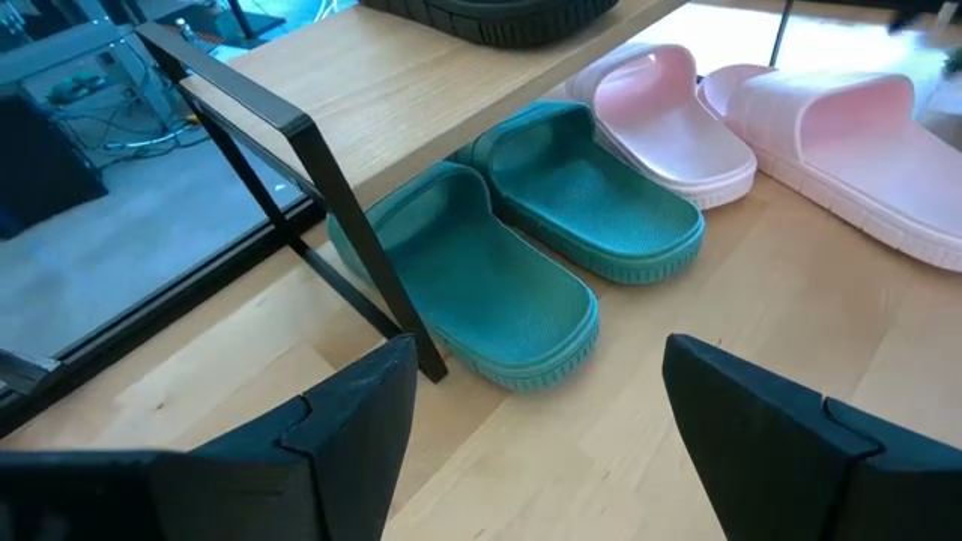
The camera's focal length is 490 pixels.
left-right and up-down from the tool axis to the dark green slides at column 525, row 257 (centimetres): right by 1.5, down by 4.3
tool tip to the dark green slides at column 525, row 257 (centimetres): 21.1
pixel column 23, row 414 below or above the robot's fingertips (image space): below
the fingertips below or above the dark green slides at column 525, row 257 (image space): below
